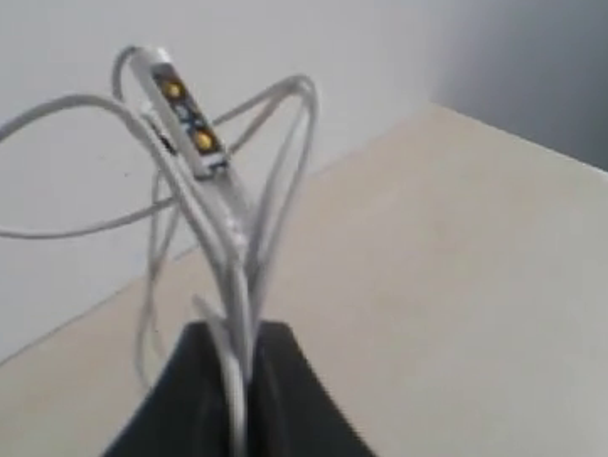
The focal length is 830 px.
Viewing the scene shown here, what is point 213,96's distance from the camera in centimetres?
50.6

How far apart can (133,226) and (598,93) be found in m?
0.76

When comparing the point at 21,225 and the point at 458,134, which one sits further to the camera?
the point at 458,134

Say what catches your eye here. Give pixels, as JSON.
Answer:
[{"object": "inline remote", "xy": [187, 115]}, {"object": "earphone cable", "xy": [236, 238]}]

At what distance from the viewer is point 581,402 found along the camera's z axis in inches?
18.50

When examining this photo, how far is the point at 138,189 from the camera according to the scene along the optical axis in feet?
1.61

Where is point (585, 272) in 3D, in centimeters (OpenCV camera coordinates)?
(18.1, 2.7, 56.0)

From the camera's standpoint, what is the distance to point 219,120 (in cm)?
51.2

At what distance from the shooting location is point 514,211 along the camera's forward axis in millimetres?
610

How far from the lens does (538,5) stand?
0.82m

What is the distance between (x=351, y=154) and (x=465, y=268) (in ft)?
0.50

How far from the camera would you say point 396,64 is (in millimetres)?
660

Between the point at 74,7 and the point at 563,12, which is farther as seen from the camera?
the point at 563,12

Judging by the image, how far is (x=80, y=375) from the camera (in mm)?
458

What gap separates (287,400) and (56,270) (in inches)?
15.59

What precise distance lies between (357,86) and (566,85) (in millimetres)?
435

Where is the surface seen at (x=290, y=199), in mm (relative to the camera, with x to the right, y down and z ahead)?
(-9, -20, 583)

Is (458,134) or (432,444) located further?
(458,134)
